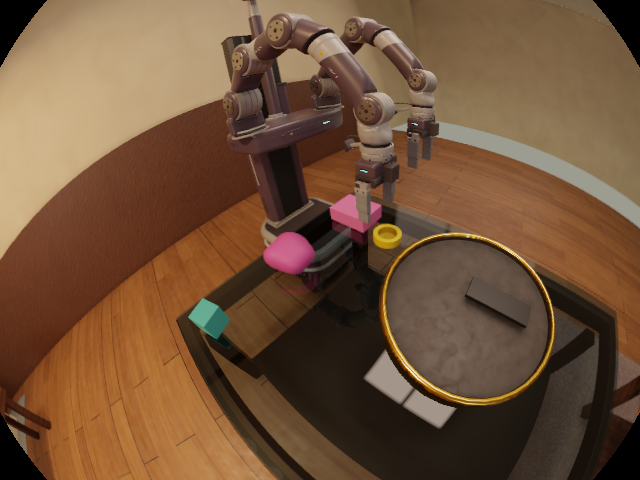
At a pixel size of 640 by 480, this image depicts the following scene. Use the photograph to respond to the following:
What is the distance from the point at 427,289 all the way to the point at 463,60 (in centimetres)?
472.6

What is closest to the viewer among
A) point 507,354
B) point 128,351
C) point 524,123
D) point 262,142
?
point 507,354

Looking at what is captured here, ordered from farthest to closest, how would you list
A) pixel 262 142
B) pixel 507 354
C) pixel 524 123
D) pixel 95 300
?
1. pixel 524 123
2. pixel 95 300
3. pixel 262 142
4. pixel 507 354

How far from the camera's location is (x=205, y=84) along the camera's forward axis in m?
1.28

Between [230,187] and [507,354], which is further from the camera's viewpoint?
[230,187]

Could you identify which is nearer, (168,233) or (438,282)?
(438,282)

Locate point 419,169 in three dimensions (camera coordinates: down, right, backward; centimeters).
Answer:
(-69.4, 98.0, -193.0)

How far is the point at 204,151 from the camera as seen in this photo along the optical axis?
1.50m

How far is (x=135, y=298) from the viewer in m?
1.16

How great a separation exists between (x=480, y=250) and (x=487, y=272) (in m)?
0.08

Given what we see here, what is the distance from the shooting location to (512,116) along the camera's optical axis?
2.46m

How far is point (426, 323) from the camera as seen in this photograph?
37.9cm

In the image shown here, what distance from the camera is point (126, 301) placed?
1.14 metres

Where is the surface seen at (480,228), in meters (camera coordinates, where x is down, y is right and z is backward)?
(-0.076, 1.064, -1.181)

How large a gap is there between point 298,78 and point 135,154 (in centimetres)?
168.6

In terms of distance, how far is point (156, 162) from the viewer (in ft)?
4.11

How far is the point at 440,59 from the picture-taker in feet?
9.15

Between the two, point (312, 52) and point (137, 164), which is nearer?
point (312, 52)

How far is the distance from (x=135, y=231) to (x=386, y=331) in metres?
1.86

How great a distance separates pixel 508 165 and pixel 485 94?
2.11 m

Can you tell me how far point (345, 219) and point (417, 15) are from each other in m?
5.07

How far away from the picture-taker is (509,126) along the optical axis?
2616 mm

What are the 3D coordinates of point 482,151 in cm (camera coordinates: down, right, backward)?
(-120.7, 221.7, -224.2)
